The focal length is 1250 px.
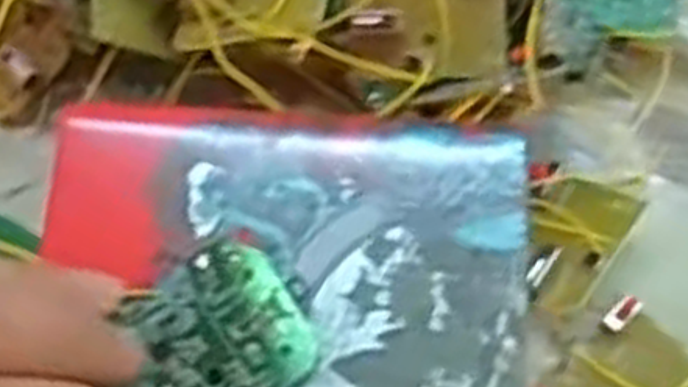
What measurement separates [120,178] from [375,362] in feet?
0.231

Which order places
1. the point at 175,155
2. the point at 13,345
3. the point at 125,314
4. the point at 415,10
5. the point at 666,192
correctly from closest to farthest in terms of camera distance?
1. the point at 13,345
2. the point at 125,314
3. the point at 175,155
4. the point at 415,10
5. the point at 666,192

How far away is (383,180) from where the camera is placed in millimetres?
281

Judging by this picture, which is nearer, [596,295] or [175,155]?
[175,155]

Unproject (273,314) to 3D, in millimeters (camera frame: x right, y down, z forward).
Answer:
(-14, 25, 261)

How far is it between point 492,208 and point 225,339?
0.216 ft

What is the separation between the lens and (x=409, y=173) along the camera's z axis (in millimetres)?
281

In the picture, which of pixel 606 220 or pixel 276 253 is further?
pixel 606 220

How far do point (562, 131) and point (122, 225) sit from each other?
0.154 metres

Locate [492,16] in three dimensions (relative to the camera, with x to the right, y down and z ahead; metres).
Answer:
(0.040, -0.048, 0.340)

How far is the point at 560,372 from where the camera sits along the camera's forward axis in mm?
355

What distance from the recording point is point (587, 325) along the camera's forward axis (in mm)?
360

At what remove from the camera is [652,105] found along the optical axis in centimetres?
38.4

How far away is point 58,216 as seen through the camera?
28.1 cm

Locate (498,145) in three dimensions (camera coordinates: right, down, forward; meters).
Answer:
(0.035, -0.011, 0.286)

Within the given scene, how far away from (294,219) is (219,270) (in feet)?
0.084

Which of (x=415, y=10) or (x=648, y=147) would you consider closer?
(x=415, y=10)

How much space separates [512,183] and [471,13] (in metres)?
0.077

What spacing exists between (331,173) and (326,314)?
3.2 centimetres

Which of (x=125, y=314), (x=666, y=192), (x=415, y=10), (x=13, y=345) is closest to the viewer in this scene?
(x=13, y=345)

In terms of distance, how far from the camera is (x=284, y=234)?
276 mm

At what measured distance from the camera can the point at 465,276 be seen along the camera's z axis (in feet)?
0.895

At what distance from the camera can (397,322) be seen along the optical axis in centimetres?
27.0
